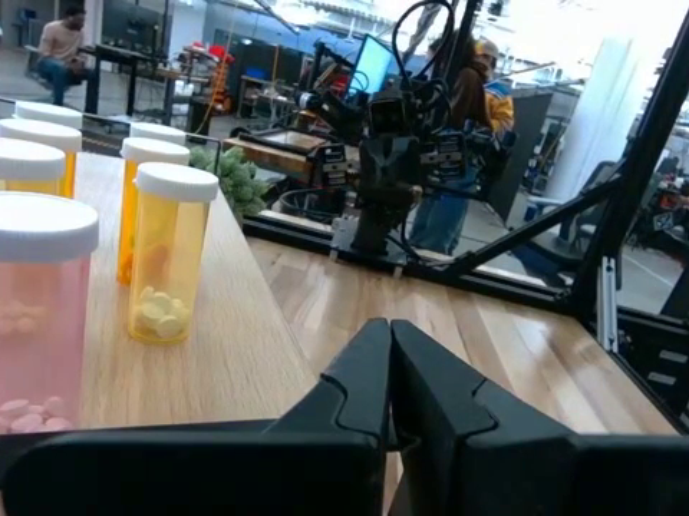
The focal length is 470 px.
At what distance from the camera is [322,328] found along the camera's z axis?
52.7 cm

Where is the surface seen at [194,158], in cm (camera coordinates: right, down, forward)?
(-19.8, -13.2, 61.7)

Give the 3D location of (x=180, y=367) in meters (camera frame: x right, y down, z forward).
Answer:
(-0.062, 0.041, 0.175)

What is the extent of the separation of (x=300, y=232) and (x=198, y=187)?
0.646 m

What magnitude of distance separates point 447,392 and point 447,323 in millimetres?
575

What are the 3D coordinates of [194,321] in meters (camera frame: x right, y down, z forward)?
(-0.066, 0.028, 0.206)

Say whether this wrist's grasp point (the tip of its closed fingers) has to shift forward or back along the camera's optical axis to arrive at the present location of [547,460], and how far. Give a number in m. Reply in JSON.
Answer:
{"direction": "back", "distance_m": 0.071}

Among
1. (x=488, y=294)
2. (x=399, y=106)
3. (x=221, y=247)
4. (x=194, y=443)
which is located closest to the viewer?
(x=194, y=443)

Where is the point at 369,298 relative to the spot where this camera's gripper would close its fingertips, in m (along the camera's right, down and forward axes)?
(0.022, 0.036, 0.529)

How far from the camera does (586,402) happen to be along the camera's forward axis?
1.661 ft

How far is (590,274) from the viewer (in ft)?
2.410

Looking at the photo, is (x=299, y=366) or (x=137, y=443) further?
(x=299, y=366)

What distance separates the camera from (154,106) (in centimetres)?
496.4

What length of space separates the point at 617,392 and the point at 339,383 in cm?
59.5

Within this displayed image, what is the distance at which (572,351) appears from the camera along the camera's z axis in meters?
0.625

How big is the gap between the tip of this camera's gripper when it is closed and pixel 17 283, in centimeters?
9.5

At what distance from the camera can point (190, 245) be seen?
17.4 cm

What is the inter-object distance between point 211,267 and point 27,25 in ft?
18.859

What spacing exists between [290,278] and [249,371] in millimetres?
462

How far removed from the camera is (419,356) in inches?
3.22

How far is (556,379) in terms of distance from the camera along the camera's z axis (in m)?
0.543

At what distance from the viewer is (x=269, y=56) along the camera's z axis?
4.816 m

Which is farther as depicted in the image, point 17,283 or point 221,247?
point 221,247

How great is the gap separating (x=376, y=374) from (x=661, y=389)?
89.4 cm

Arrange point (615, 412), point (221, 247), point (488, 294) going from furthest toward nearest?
point (488, 294) → point (615, 412) → point (221, 247)

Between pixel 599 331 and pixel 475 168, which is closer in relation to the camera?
pixel 475 168

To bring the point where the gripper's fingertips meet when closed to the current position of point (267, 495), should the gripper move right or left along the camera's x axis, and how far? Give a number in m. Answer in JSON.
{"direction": "left", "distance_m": 0.018}
